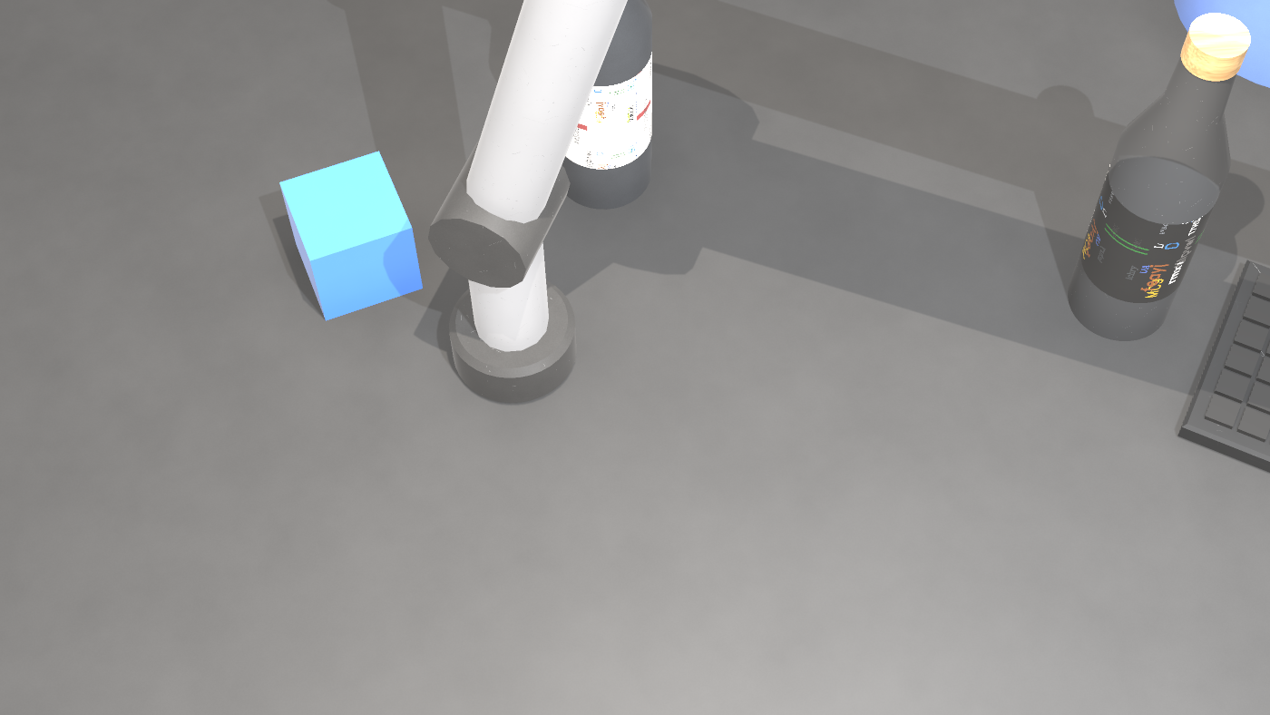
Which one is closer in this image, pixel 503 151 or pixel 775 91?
pixel 503 151

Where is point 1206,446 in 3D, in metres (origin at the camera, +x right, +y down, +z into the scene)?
(0.326, 0.051, 1.042)

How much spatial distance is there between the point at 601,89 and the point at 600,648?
315mm

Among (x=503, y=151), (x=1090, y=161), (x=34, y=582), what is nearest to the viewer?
(x=503, y=151)

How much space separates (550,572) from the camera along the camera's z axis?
39.51 inches

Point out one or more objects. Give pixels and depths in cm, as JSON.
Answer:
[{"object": "bottle", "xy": [1160, 190], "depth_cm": 96.7}]

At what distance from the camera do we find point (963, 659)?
0.975 metres

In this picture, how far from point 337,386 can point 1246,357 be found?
528mm

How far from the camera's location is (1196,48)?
90.2 cm

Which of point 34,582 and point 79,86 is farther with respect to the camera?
point 79,86

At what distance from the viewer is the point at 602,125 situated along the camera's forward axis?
3.510ft

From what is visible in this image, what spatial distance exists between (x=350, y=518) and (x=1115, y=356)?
1.491 ft

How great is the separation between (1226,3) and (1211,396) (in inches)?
10.91

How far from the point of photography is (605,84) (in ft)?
3.412

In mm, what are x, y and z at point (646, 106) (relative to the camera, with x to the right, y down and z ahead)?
(7, -148, 1080)

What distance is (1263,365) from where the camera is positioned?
105.4 cm

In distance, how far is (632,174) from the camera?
111.9 centimetres

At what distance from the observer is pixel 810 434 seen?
1.050 m
